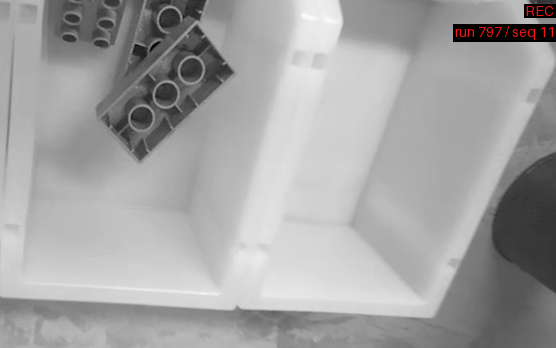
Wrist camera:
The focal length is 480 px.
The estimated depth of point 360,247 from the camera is 34 centimetres.
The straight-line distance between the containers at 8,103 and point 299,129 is 13 centimetres.
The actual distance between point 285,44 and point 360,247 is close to 17 centimetres.
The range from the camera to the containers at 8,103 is 17 centimetres.
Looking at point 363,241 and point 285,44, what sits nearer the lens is point 285,44.
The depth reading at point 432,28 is 31 centimetres.
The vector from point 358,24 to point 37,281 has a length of 22 centimetres.
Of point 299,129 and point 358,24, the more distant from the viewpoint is point 358,24.
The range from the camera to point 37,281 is 20 centimetres.
